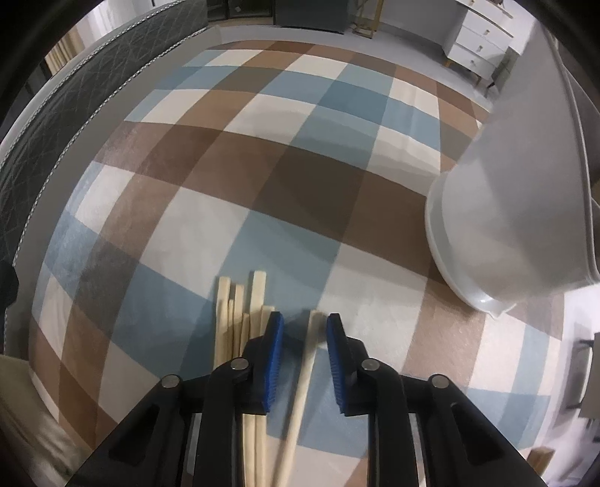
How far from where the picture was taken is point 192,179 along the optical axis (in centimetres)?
15.2

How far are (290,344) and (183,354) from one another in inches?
2.60

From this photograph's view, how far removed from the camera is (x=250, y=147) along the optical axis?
0.532ft

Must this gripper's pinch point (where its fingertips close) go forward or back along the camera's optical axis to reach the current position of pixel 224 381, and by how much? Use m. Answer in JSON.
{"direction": "back", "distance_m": 0.064}

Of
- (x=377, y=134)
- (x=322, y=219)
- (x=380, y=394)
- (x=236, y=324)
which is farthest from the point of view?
(x=377, y=134)

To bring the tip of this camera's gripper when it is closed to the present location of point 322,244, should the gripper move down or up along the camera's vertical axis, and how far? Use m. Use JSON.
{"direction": "up", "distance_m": 0.046}

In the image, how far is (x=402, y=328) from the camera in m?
0.128

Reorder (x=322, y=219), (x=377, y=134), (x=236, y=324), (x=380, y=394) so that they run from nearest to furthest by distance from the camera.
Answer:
1. (x=380, y=394)
2. (x=236, y=324)
3. (x=322, y=219)
4. (x=377, y=134)

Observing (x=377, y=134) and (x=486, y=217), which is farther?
(x=377, y=134)

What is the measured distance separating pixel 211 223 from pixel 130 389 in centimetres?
13.4

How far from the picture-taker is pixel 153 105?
184 millimetres

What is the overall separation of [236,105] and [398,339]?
23.9cm

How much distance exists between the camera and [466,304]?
0.134 meters

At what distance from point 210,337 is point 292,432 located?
2.93 inches

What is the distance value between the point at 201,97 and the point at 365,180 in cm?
19.7

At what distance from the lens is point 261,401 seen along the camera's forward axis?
0.206 feet

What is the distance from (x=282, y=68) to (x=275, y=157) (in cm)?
15.9

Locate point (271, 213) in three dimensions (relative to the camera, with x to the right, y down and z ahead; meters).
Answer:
(-0.022, -0.030, 0.146)

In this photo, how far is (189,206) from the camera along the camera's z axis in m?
0.146

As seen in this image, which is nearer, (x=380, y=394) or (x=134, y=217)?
(x=380, y=394)

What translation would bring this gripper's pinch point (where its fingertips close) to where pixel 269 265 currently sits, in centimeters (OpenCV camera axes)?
(-2.3, -3.3, 0.7)

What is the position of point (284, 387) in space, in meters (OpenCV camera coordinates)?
(-0.012, 0.072, 0.116)

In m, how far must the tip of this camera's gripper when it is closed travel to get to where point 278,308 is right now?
0.019

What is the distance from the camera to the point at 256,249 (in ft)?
0.455

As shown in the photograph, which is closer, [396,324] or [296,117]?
[396,324]

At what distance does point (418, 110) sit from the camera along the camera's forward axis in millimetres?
192

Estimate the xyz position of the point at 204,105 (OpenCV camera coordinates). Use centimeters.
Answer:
(-10.3, -15.8, 18.0)
